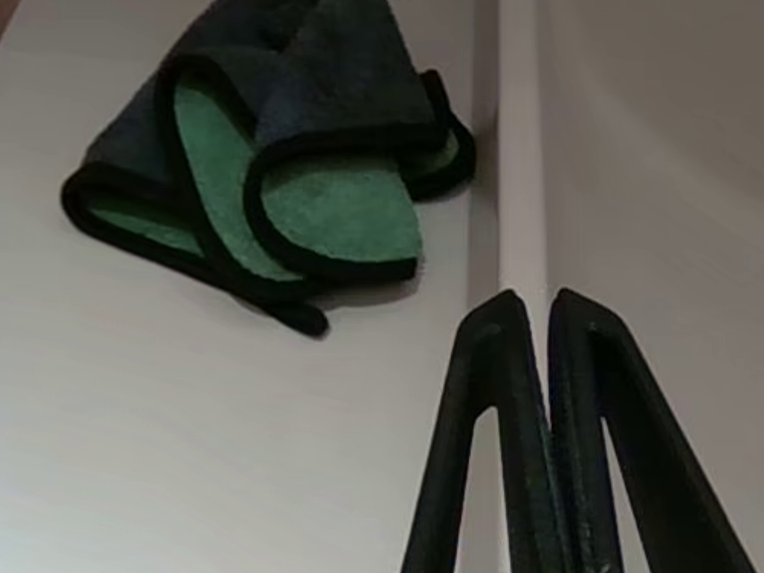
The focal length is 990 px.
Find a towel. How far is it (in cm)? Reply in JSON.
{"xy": [262, 167], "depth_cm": 35.5}
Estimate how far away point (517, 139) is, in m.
0.362
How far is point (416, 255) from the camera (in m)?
0.373
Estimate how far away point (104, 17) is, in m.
0.458
